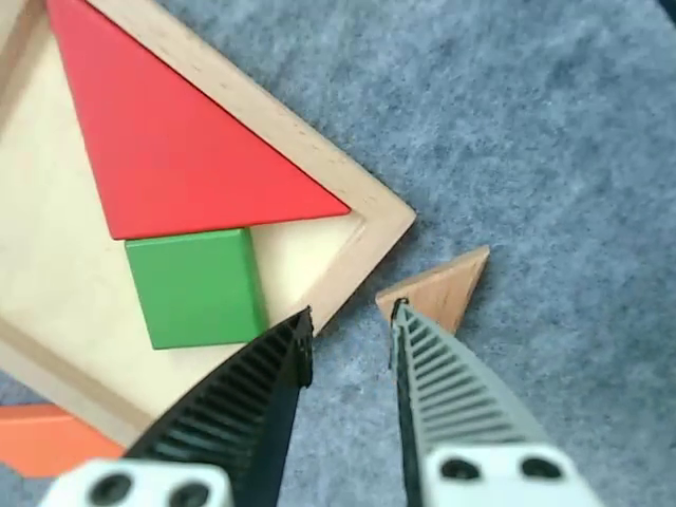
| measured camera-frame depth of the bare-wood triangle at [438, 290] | 133 mm |
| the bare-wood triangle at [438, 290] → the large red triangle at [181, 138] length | 81 mm |
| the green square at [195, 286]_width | 36 mm |
